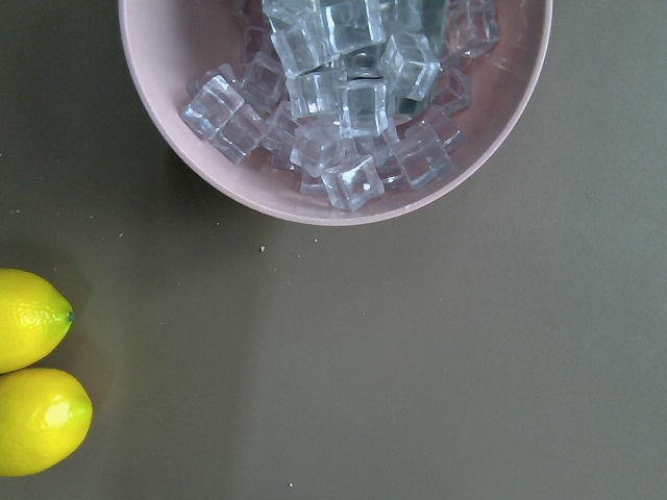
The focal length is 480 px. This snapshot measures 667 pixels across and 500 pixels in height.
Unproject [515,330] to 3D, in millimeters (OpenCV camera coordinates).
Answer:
(128, 58, 342)

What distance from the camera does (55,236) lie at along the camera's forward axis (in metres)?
0.339

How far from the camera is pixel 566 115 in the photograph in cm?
32.1

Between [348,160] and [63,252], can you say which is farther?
[63,252]

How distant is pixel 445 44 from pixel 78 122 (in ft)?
0.804

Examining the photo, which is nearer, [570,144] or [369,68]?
[369,68]

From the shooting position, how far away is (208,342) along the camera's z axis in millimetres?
347

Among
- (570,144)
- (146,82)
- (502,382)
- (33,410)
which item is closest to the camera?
(146,82)

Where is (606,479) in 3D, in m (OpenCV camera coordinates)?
(0.201, 0.172, 0.356)

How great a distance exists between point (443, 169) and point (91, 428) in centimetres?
31.4

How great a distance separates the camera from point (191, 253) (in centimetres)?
33.9

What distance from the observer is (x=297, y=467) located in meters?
0.359

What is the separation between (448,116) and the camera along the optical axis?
0.280 metres

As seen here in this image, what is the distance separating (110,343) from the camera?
348mm

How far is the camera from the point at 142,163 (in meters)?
0.331

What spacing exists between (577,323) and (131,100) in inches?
13.59

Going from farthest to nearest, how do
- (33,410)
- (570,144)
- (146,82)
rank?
(570,144) > (33,410) > (146,82)

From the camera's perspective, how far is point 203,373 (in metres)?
0.350

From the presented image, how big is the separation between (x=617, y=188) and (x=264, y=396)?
28.7 centimetres

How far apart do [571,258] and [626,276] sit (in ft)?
0.135

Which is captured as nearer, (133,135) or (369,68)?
(369,68)

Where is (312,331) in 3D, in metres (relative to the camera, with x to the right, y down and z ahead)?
(-0.016, 0.060, 0.345)

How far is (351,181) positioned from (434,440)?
0.214m
